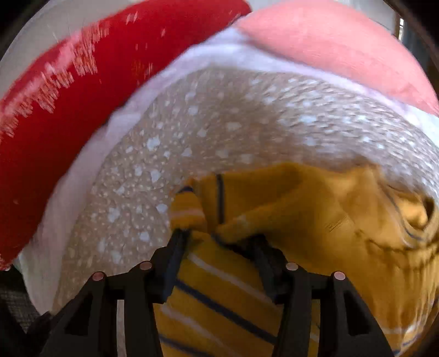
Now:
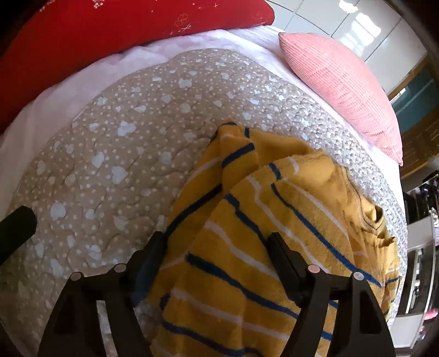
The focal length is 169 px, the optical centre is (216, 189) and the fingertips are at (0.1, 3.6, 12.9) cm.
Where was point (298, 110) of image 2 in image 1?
[297, 106]
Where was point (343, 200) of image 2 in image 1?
[371, 225]
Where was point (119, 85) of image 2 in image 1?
[103, 169]
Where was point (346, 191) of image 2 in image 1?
[376, 208]
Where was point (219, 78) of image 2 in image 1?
[187, 117]
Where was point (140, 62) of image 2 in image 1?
[117, 132]
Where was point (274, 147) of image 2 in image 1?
[252, 187]
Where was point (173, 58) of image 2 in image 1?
[146, 111]
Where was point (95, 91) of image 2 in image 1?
[89, 177]
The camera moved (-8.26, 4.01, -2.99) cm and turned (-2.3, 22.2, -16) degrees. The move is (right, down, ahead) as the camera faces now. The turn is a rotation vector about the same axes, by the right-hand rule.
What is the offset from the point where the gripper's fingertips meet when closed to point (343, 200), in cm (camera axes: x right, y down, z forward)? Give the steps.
Same point in image 1: (371, 225)
Lens distortion: noticeable, but triangulation still works here
With the camera's turn undone = (371, 225) rotated by (2.3, -22.2, 16) degrees = (268, 236)
Parallax in x = 268 − 343 = -75 px
Pixels from centre = 268 − 216 = 52 px
Depth = (focal length × move right − pixels from centre × move ahead) ÷ parallax = (169 × (-8.26) − 52 × (-2.99)) ÷ (-75) = (-1395.94 − (-155.48)) ÷ (-75) = -1240.46 ÷ (-75) = 16.5 cm
Right of the camera ≈ 15.7 cm
Down from the camera ≈ 1.3 cm
Offset = (right, down, depth) − fingertips = (15.7, 1.3, 16.5) − (0.1, 3.6, 12.9) = (15.6, -2.3, 3.6) cm
Between the fingers? no
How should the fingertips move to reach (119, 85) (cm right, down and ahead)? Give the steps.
Same point in image 1: (103, 169)
Lens distortion: noticeable, but triangulation still works here
With the camera's turn undone = (103, 169) rotated by (2.3, -22.2, 16) degrees = (-17, 94)
Parallax in x = -17 − 119 = -136 px
Pixels from centre = -17 − 216 = -233 px
Depth = (focal length × move right − pixels from centre × move ahead) ÷ parallax = (169 × (-8.26) − (-233) × (-2.99)) ÷ (-136) = (-1395.94 − 696.67) ÷ (-136) = -2092.61 ÷ (-136) = 15.4 cm
Right of the camera ≈ -12.1 cm
Down from the camera ≈ -12.9 cm
Offset = (right, down, depth) − fingertips = (-12.1, -12.9, 15.4) − (0.1, 3.6, 12.9) = (-12.2, -16.5, 2.5) cm
Between the fingers? no
